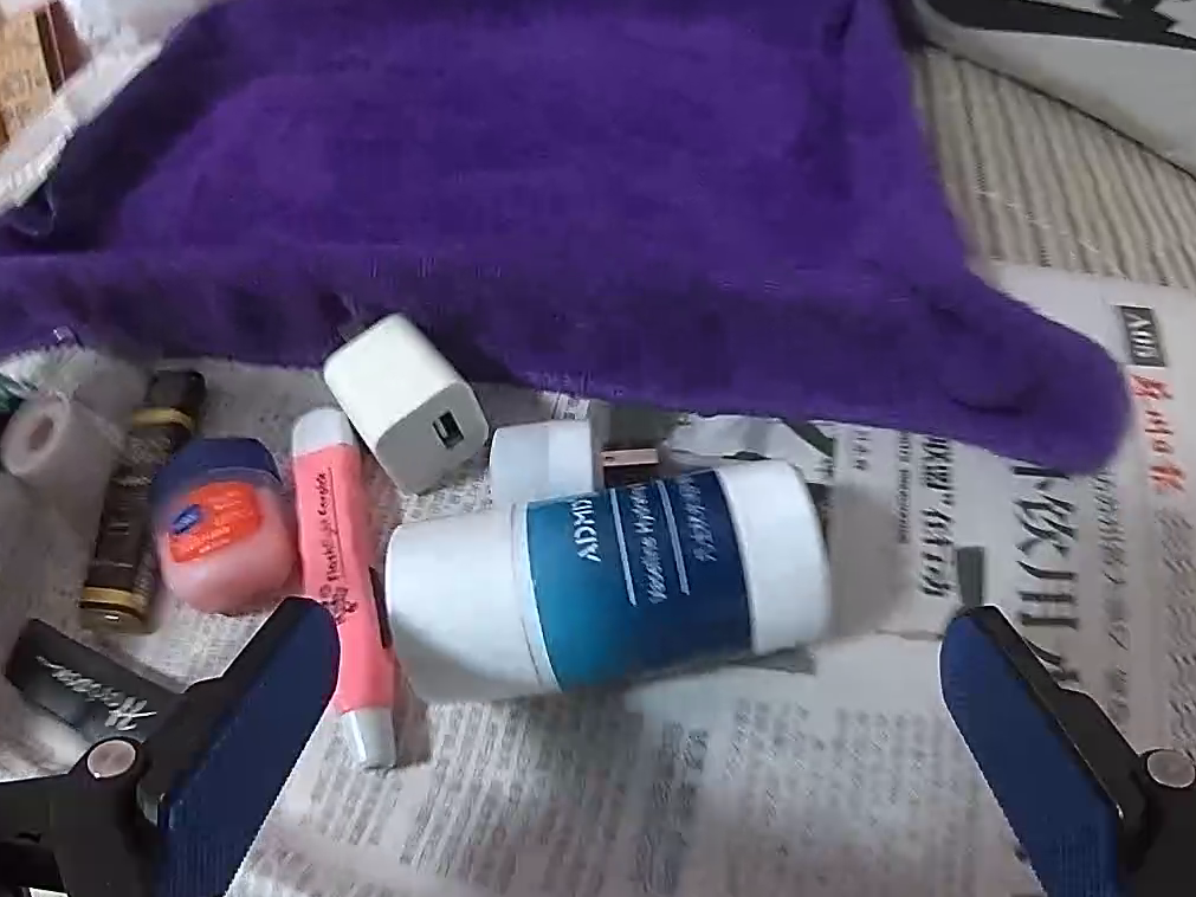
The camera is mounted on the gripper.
Question: What is the length of the white charger seen at [403, 399] at its widest or tallest, whichever is longer? Measure in millimeters. Answer in a sentence.
Answer: The real-world length of the white charger seen at [403, 399] comes to approximately 38 millimetres.

Question: Quick check: width of the white charger seen at [403, 399]? Measure in millimeters. Answer in a sentence.
Answer: The span of the white charger seen at [403, 399] from edge to edge is 25 millimetres.

Question: Figure out whether the white charger seen at [403, 399] or the newspaper is nearer the camera. Answer in a sentence.
Answer: Weighing the newspaper against the white charger seen at [403, 399] for camera distance, the nearer is the newspaper.

Question: Measure the straight-line distance from the white charger seen at [403, 399] to the newspaper seen at [752, 896]. Measure in millimeters. Answer in a sentence.
Answer: The distance separating the white charger seen at [403, 399] and the newspaper seen at [752, 896] is roughly 121 millimetres.

